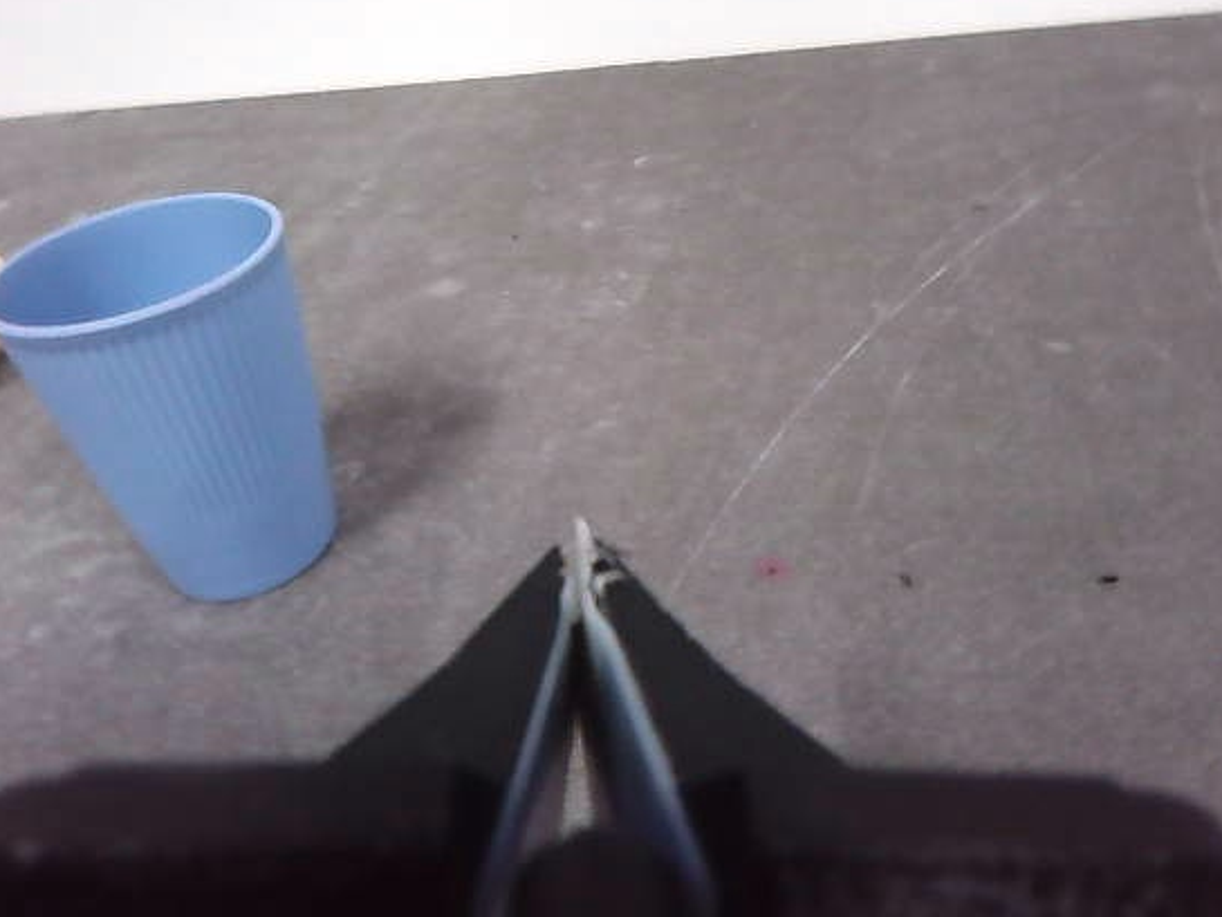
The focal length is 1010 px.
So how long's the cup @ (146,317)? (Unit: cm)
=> Best guess, 12.3 cm.
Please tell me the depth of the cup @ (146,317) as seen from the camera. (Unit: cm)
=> Its depth is about 25.0 cm.
